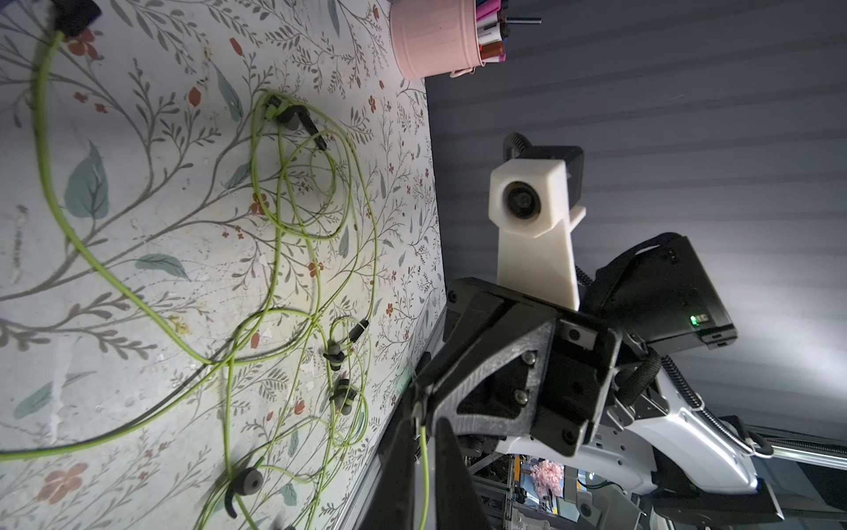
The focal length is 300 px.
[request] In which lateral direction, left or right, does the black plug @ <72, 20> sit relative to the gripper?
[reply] left
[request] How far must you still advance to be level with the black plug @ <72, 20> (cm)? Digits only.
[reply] 9.4
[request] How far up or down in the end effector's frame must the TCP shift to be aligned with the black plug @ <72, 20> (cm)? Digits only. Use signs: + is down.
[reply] -11.8
